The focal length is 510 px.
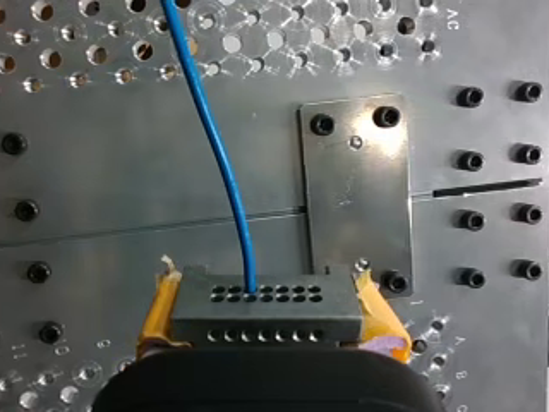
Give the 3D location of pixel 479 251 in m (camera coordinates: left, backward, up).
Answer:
(-0.104, -0.266, -0.023)

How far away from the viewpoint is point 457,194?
26.1cm

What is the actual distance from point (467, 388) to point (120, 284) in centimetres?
19.1

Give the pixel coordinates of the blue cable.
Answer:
(223, 162)

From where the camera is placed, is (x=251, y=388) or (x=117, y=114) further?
(x=117, y=114)

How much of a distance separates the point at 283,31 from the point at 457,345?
182 millimetres

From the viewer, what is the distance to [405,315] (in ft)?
0.878

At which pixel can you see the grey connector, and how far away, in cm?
(270, 325), 11.0 cm

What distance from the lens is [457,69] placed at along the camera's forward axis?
0.249 m

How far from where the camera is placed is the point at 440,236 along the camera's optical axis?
0.860 ft

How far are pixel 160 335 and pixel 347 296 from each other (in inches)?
1.68

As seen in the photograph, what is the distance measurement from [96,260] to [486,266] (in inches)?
7.66

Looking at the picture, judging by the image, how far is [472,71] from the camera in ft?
0.820

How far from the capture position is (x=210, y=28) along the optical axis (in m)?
0.231

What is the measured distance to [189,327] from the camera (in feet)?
0.361

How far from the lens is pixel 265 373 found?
0.259ft

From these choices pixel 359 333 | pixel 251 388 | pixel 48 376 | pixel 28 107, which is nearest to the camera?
pixel 251 388

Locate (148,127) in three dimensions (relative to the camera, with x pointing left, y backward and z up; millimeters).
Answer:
(58, -236, 36)

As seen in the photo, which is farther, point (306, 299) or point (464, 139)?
point (464, 139)

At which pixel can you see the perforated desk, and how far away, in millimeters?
(64, 52), 226 millimeters
